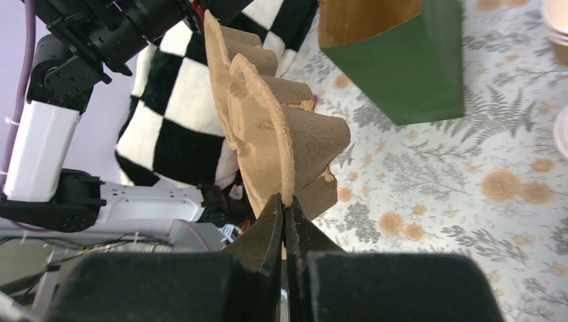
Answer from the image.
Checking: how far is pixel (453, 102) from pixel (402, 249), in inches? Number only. 9.7
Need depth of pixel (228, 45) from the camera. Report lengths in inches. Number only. 7.7
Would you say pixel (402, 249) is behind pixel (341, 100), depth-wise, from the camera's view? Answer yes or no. No
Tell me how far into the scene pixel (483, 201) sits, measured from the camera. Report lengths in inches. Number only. 16.8
